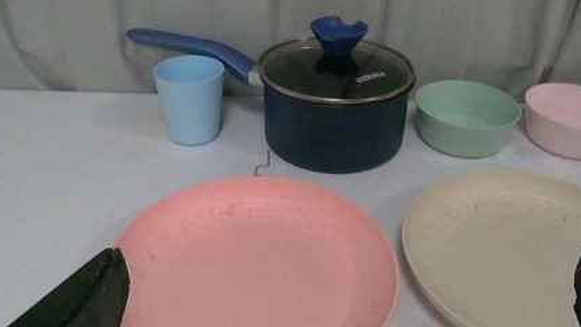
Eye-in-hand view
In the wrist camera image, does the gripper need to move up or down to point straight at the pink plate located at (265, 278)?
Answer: Down.
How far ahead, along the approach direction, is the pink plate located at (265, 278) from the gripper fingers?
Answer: ~0.254 metres.
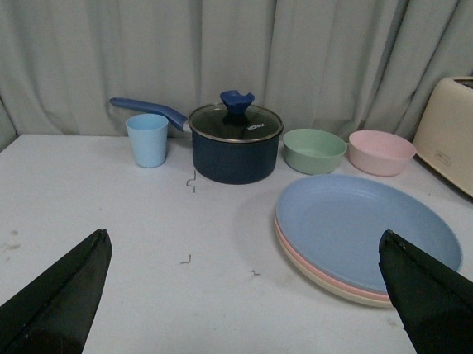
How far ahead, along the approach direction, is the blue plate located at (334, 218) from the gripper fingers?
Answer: ~0.309 metres.
